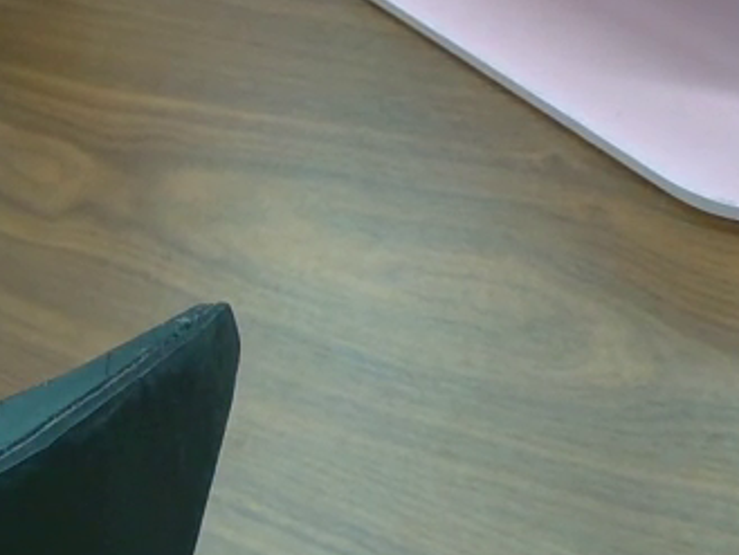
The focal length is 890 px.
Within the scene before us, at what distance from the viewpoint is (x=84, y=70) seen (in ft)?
1.802

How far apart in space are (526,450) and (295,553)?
0.366ft

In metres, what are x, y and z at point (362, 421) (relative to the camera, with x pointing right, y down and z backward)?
(-0.002, 0.065, -0.411)

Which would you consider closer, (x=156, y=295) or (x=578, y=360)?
(x=578, y=360)

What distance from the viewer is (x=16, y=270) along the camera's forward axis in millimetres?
514

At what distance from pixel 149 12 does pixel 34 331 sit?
0.657ft

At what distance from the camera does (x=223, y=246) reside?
47.0 centimetres

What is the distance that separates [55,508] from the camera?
0.096 meters

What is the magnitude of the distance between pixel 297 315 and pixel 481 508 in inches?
5.12

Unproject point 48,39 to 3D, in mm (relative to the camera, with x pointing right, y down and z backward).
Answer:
(-198, -149, -570)

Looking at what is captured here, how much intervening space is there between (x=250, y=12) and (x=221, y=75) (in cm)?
4.3

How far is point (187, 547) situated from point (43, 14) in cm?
52.1

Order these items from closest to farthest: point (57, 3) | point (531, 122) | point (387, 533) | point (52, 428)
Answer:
point (52, 428)
point (387, 533)
point (531, 122)
point (57, 3)

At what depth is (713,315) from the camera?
36.7cm

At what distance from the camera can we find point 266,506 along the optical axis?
0.415 meters

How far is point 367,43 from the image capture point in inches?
18.92

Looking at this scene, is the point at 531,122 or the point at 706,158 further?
the point at 531,122

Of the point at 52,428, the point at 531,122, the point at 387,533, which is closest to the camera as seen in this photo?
the point at 52,428

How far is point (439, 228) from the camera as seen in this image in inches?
16.87

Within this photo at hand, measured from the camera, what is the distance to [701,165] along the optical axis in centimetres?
36.2

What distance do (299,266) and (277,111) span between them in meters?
0.094

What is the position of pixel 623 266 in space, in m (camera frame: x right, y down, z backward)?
(0.114, -0.005, -0.389)
